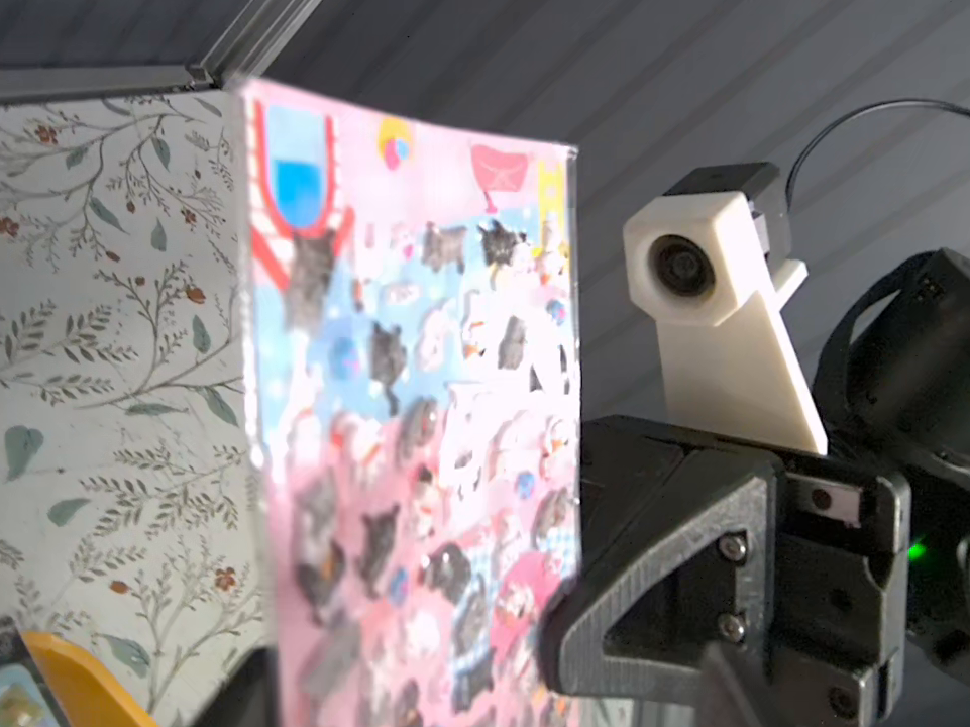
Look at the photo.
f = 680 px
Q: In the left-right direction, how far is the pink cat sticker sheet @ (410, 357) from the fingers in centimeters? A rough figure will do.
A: 1 cm to the left or so.
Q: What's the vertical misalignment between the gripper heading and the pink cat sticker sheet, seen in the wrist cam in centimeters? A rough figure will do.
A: 3 cm up relative to the gripper axis.
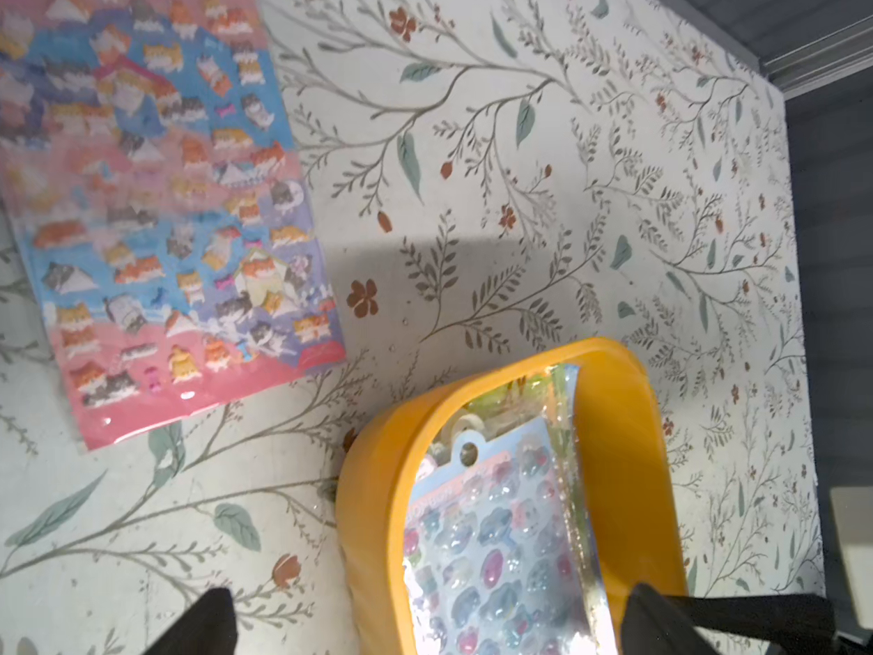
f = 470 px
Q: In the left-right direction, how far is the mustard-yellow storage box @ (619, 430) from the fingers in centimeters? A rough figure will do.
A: 10 cm to the right or so.
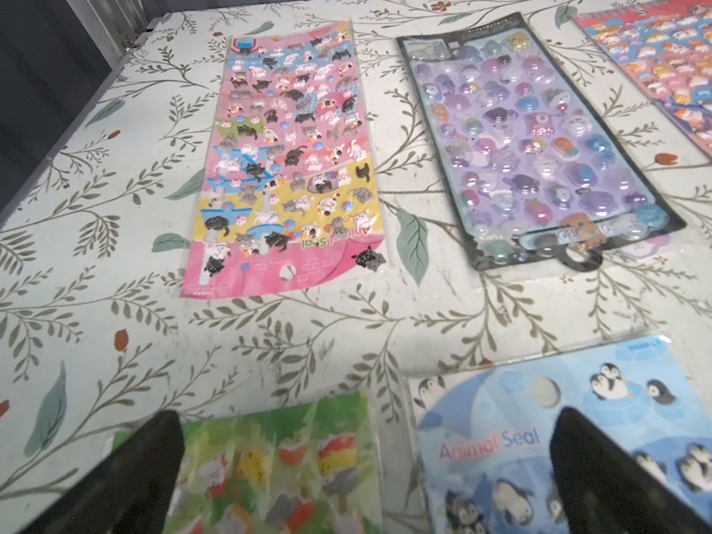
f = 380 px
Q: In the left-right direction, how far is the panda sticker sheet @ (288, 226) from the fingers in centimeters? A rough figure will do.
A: 4 cm to the left or so.
